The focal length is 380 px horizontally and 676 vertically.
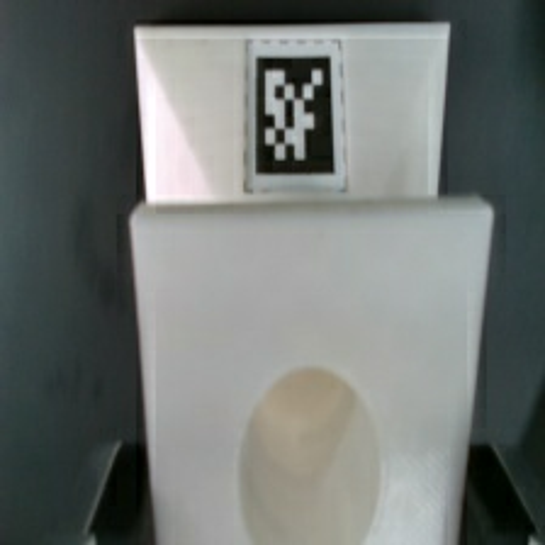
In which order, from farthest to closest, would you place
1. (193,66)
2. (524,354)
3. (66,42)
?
(524,354)
(66,42)
(193,66)

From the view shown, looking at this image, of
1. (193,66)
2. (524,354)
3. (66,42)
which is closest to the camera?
(193,66)

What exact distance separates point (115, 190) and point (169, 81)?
1.68 inches

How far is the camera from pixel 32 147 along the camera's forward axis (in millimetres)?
120

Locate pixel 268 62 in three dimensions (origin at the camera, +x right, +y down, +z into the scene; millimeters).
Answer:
(-2, -27, 90)

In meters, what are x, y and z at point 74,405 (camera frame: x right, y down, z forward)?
(-0.072, 0.027, 0.137)

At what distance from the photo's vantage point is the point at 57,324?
0.131m

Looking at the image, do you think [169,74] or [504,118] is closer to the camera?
[169,74]

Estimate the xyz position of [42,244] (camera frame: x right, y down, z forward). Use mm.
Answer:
(-76, -4, 126)

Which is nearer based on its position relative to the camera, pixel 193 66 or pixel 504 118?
pixel 193 66

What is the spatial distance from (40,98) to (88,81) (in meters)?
0.015

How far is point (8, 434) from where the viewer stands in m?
0.138

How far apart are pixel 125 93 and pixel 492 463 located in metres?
0.110

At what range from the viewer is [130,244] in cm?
12.6

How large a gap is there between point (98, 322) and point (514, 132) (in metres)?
0.141

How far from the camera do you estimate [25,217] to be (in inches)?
4.87

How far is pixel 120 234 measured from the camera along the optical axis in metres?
0.125

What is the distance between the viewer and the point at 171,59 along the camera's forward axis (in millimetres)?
90

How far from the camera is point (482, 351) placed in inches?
5.36

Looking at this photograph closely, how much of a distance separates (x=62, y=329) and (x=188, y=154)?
71mm

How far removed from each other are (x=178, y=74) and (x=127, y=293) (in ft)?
0.184

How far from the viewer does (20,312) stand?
0.426 ft

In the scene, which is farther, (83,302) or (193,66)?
(83,302)
